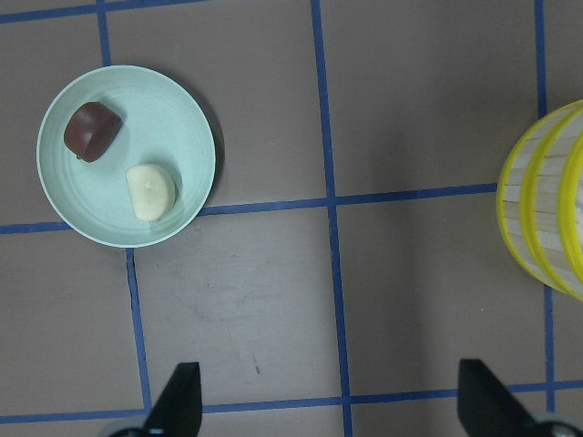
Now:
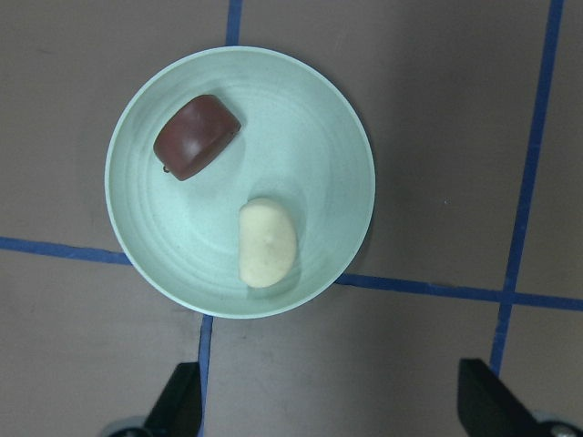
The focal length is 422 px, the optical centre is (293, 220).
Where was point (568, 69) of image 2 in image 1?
[333, 37]
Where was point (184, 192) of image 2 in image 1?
[95, 171]
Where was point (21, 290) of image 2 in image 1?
[1, 262]
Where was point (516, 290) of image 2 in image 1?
[336, 195]
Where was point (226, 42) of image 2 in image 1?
[104, 66]
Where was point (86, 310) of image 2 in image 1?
[47, 267]
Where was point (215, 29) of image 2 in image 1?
[94, 60]
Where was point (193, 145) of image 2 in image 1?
[87, 135]
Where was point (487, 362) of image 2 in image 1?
[330, 250]
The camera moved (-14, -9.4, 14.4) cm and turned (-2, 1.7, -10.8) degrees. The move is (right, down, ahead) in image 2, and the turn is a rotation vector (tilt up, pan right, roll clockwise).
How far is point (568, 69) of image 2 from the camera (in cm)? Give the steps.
In image 1: (333, 37)
Lens distortion: small
Without the rotation = (333, 37) rotated by (2, -1.7, 10.8) degrees = (356, 30)
Shift in x = 356 - 568 = -212 px
Pixels from centre = 356 - 293 = 63 px
Depth = (focal length · move right - pixels from centre · move ahead) / shift = (422 · (-14) - 63 · 14.4) / (-212) = (-5908 - 907.2) / (-212) = -6815.2 / (-212) = 32.1 cm
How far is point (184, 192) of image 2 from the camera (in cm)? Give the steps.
In image 1: (95, 171)
Lens distortion: small
Without the rotation = (95, 171) rotated by (2, -1.7, 10.8) degrees = (93, 117)
Shift in x = 93 - 184 = -91 px
Pixels from centre = 93 - 293 = -200 px
Depth = (focal length · move right - pixels from centre · move ahead) / shift = (422 · (-14) - (-200) · 14.4) / (-91) = (-5908 - (-2880)) / (-91) = -3028 / (-91) = 33.3 cm
